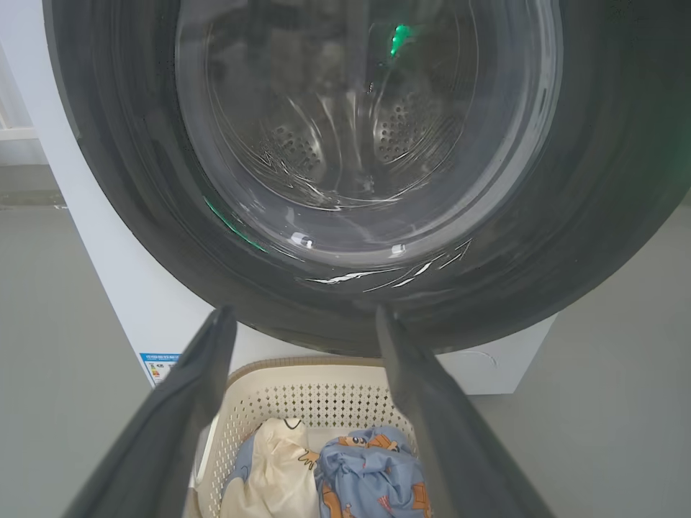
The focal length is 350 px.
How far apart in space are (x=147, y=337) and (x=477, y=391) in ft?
1.638

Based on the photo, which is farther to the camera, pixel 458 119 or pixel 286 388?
pixel 286 388

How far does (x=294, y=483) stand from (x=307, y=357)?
14.5cm

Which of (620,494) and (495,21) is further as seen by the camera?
(620,494)

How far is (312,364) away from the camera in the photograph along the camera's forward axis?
1.622ft

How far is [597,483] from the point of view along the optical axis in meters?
0.508

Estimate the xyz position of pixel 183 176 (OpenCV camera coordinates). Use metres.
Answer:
(-0.156, -0.079, 0.329)

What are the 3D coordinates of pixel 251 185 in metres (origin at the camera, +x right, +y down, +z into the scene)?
(-0.103, -0.080, 0.381)

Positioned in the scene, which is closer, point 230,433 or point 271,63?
point 271,63

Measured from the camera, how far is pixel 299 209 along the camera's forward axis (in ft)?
1.320

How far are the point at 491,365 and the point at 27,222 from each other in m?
1.306

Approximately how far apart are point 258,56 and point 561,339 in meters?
0.739

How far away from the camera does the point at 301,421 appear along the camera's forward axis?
19.27 inches

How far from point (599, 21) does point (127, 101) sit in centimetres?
37.7

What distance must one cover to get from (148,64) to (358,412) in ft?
1.621

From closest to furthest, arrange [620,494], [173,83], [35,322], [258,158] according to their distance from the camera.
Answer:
[173,83], [258,158], [620,494], [35,322]

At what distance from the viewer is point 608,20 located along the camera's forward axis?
26.8 centimetres

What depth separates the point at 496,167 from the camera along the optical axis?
363mm

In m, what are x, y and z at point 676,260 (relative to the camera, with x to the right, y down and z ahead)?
(0.891, 0.005, 1.001)

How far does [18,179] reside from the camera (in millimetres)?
1032

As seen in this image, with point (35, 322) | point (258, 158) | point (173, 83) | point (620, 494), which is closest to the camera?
point (173, 83)

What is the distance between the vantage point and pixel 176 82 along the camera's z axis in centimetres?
30.1

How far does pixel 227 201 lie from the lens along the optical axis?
1.193 ft
